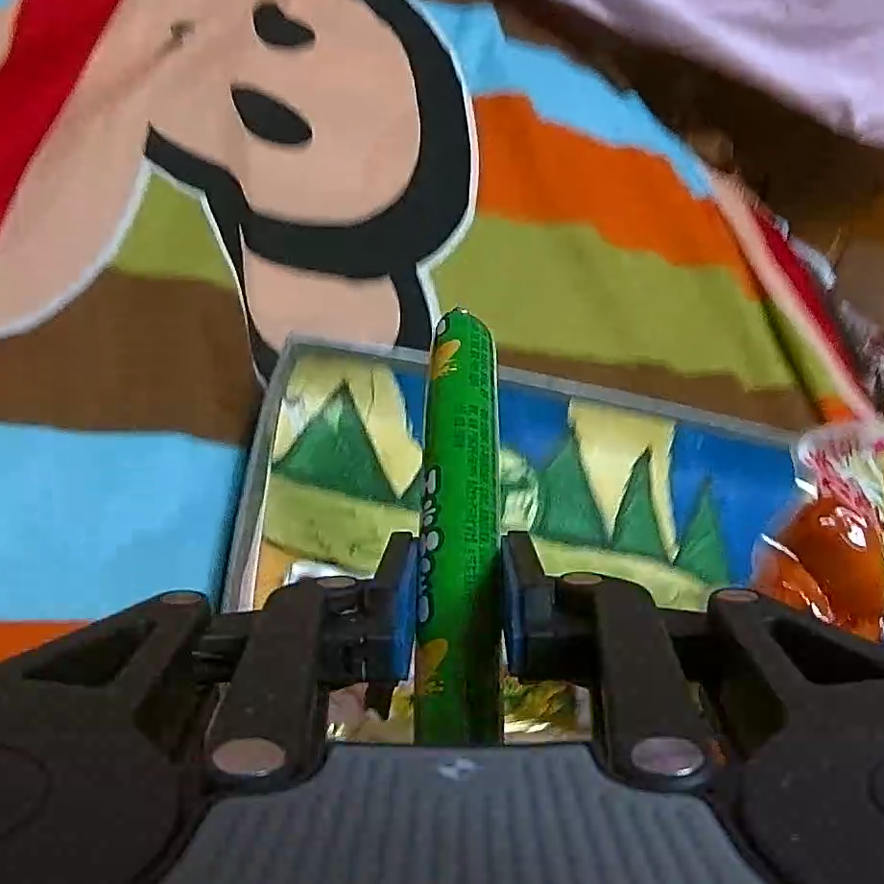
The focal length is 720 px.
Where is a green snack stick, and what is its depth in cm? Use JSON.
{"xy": [461, 502], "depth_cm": 14.3}
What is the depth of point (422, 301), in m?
0.330
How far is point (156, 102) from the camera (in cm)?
28.1
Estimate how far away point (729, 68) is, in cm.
53.1
